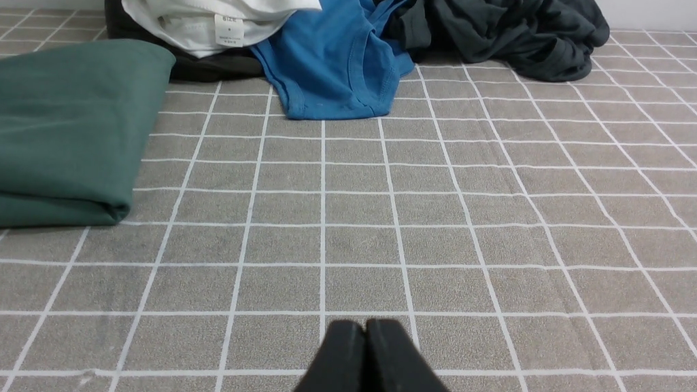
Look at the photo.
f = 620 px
<question>Is the surface at (541, 57) more than 100 cm from where the picture was taken?</question>
<answer>No</answer>
<question>Along the viewing direction, how far away is the surface at (349, 131)?</question>
<answer>48.2 cm</answer>
<question>Checking: how far is the surface at (601, 44) from my camera right now?</question>
<answer>60.3 cm</answer>
<question>Give me the range from the camera to the surface at (104, 131).</question>
<answer>38.6 cm</answer>
<question>In the actual world, the surface at (601, 44) is how far from the surface at (623, 377)?</question>
<answer>40.8 cm</answer>
<question>Does the surface at (530, 344) fall at a range of less than 20 cm from the camera?</question>
<answer>No</answer>
<question>What's the camera's distance to the surface at (564, 225)?</question>
<answer>38.7 cm</answer>
